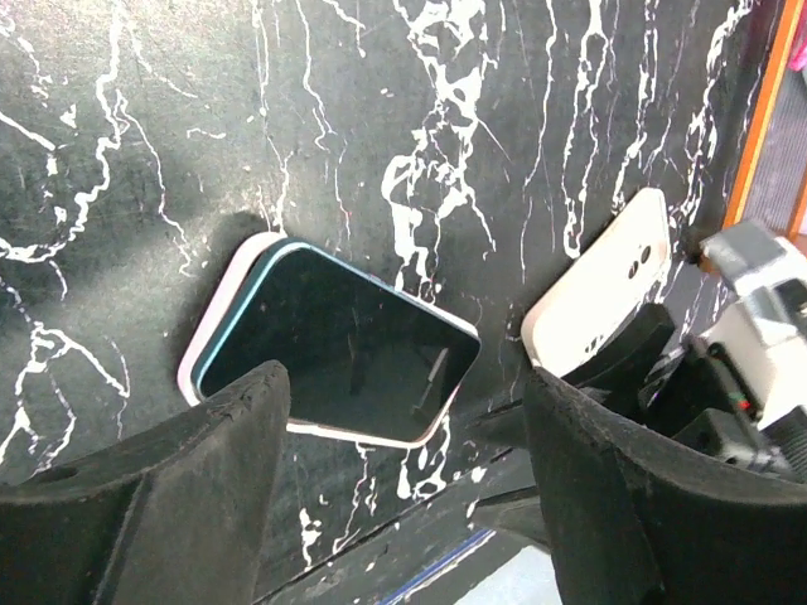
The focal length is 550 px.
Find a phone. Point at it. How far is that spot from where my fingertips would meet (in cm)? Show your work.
Where the fingertips would meet: pixel (403, 372), depth ≈ 14.9 cm
Phone: pixel (376, 352), depth ≈ 24.7 cm
Forward = object depth - fingertip depth = 24.7 - 14.9 = 9.8 cm
Right of the fingertips ≈ -1.4 cm
Down from the fingertips ≈ 0.2 cm
Straight-line distance = √(forward² + right² + down²) = √(9.8² + (-1.4)² + 0.2²) = 9.9 cm
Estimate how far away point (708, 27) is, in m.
0.364
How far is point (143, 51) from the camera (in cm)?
16.5
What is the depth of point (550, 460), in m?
0.119
